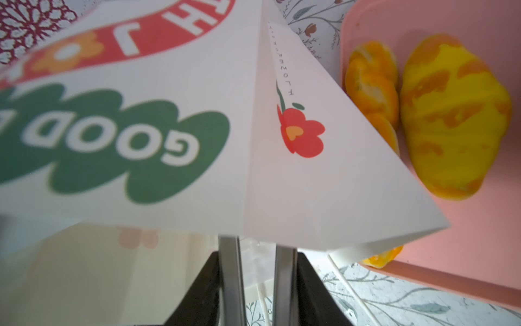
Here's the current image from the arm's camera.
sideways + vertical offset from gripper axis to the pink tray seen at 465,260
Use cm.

Move 17.7 cm right and 5.4 cm down.

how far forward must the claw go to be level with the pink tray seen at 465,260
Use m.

Around 0.037 m to go.

